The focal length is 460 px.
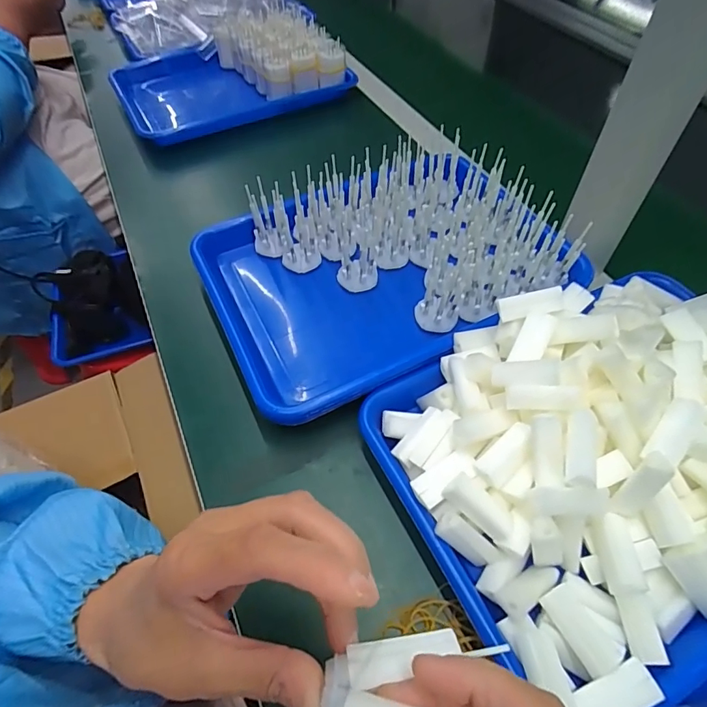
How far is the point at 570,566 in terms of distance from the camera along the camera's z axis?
29.5cm

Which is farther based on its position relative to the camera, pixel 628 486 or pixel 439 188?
pixel 439 188

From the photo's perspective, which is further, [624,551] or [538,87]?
[538,87]

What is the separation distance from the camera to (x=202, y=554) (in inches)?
6.80

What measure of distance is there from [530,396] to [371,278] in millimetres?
201

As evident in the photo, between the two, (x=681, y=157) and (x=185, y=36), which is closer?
(x=681, y=157)

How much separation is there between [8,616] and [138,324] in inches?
24.65

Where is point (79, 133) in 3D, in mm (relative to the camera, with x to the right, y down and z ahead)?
(-547, -439, 909)

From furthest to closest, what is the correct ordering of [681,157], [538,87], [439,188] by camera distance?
1. [538,87]
2. [681,157]
3. [439,188]

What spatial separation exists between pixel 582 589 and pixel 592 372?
0.143 meters

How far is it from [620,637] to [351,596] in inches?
8.61

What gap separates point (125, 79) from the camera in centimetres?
75.2

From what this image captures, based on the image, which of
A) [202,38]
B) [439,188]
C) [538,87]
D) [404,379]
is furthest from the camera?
[538,87]

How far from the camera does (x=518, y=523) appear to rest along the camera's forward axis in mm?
292

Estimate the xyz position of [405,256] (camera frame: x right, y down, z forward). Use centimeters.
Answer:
(5.3, -9.8, 46.4)

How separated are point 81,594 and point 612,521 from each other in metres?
0.305

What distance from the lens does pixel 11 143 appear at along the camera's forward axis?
2.721 feet

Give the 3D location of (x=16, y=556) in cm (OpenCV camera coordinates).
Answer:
(-17.3, 10.4, 23.3)

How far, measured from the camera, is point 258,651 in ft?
0.600

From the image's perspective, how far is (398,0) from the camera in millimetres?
1996

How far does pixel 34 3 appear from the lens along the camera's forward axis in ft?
2.794

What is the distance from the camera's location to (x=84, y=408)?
2.165 feet

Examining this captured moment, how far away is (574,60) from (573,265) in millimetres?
1383
